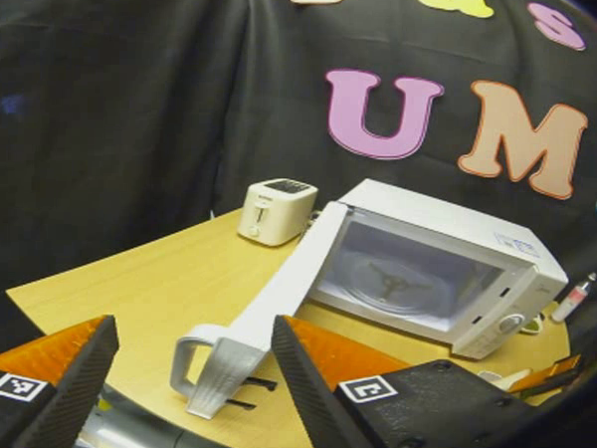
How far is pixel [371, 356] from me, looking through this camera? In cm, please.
Pixel [371, 356] sits about 11.5 centimetres away.
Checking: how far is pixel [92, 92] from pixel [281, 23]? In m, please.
They're about 0.601 metres apart.
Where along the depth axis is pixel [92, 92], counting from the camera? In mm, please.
Estimated at 492 millimetres.
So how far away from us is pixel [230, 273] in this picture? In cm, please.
60.2 centimetres.
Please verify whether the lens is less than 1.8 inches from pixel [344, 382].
no
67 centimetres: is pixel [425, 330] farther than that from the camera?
no
